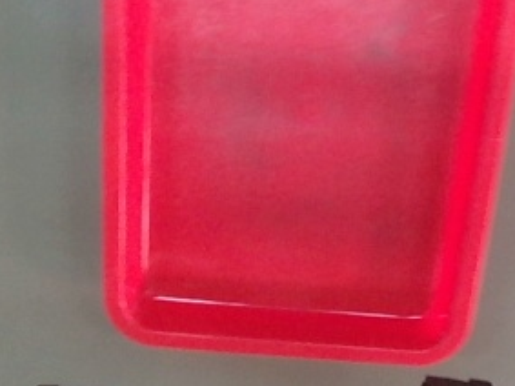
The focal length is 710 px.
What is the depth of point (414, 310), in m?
0.532
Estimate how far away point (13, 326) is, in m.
0.538
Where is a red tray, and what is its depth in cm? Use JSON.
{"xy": [313, 24], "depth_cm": 46.8}
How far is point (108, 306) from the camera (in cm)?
50.2
